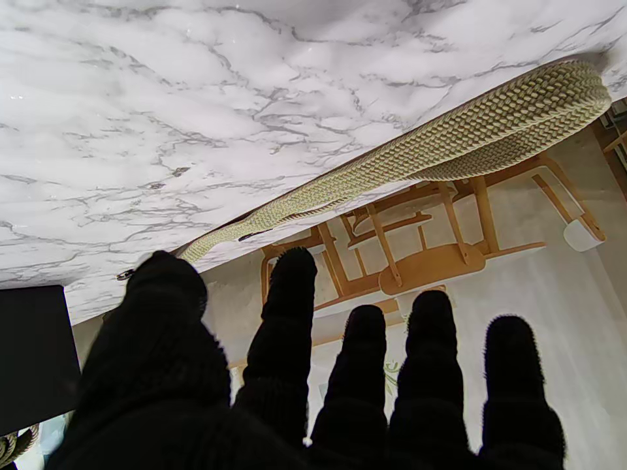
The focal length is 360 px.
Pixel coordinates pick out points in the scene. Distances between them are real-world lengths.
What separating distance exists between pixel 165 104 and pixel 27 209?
137mm

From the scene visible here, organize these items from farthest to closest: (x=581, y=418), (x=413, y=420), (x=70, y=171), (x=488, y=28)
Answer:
(x=581, y=418) → (x=70, y=171) → (x=488, y=28) → (x=413, y=420)

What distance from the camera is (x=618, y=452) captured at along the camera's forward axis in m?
0.450

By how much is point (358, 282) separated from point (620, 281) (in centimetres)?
39.9

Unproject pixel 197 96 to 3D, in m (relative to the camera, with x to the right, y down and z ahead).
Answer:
(-0.053, -0.064, 0.172)

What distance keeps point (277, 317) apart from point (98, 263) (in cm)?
35.9

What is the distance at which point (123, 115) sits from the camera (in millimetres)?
172

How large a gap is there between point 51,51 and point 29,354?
1.314 feet

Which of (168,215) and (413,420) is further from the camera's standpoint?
(168,215)

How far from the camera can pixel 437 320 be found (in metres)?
0.131

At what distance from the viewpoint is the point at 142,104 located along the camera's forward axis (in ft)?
0.553

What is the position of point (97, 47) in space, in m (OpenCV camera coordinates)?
(-0.075, -0.065, 0.132)

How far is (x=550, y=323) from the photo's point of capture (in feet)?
1.669

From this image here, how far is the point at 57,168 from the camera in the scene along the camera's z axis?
202 millimetres

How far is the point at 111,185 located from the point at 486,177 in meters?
0.543

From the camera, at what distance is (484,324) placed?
21.28 inches

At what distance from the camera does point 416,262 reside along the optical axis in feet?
1.962

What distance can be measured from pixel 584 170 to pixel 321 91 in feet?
1.784

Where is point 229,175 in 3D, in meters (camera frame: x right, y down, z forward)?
(-0.060, -0.043, 0.267)

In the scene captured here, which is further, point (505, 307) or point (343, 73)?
point (505, 307)

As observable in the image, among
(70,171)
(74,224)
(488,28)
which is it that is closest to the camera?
(488,28)

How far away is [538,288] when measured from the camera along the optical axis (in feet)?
1.720

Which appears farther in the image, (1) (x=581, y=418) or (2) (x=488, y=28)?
(1) (x=581, y=418)
